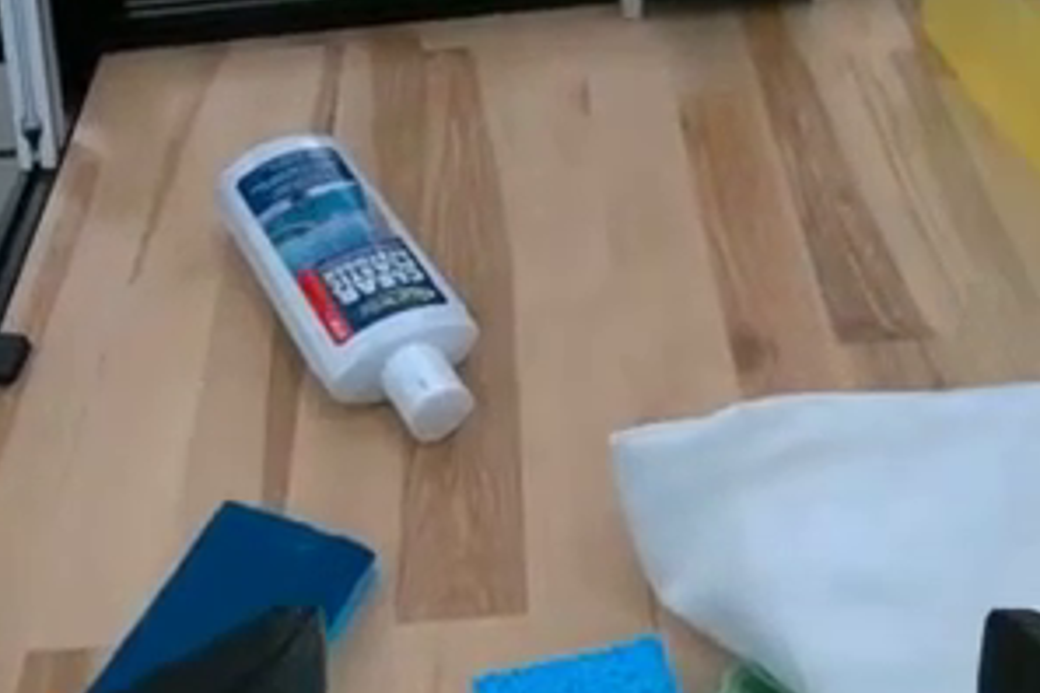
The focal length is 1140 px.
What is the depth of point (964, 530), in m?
0.349
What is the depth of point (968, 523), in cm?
35.0
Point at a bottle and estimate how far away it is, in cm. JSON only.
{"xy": [358, 292], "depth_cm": 45.8}
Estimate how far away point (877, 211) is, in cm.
52.1
